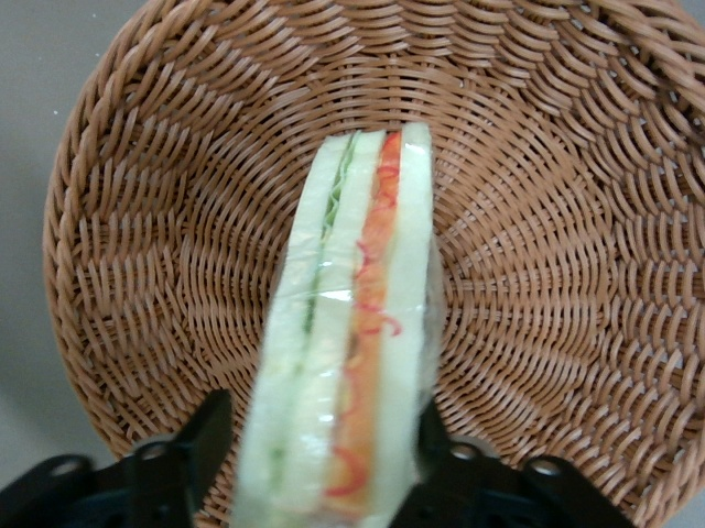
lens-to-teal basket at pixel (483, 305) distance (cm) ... teal basket not found
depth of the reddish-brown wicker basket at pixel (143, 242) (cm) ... 20.9
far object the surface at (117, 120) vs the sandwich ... surface at (117, 120)
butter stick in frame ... no
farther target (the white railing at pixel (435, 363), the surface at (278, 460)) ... not in view
